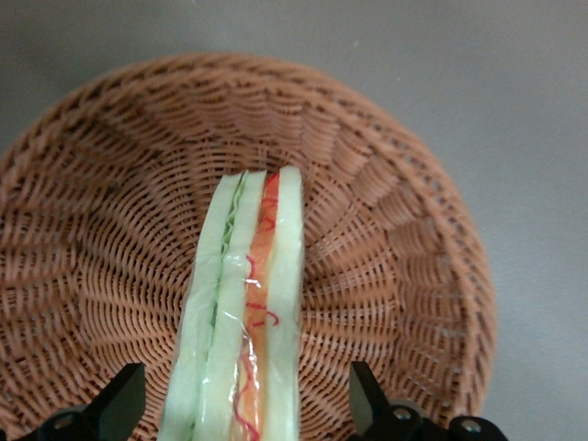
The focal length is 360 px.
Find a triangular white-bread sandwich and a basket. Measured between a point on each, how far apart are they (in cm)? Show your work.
Triangular white-bread sandwich: at (233, 380), depth ≈ 14.6 cm
Basket: at (108, 181), depth ≈ 21.8 cm
Offset across the image ≈ 12.8 cm
Depth offset = 21.8 - 14.6 = 7.2 cm
Straight-line distance = √(offset across the image² + depth offset²) = √(12.8² + 7.2²) = 14.7 cm
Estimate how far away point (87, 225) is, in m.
0.227
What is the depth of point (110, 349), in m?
0.238
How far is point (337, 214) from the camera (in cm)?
22.0
